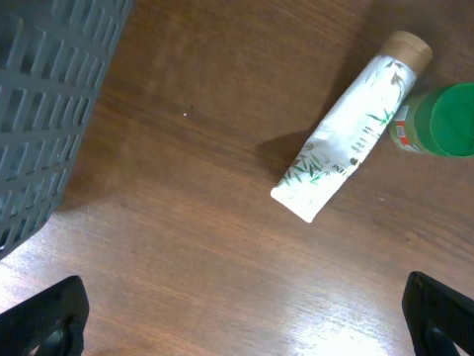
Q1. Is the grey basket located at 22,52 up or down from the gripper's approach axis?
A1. The gripper should go up.

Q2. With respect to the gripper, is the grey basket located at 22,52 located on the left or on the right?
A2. Left, as far as I can tell.

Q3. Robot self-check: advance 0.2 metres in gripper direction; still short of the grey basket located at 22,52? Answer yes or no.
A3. no

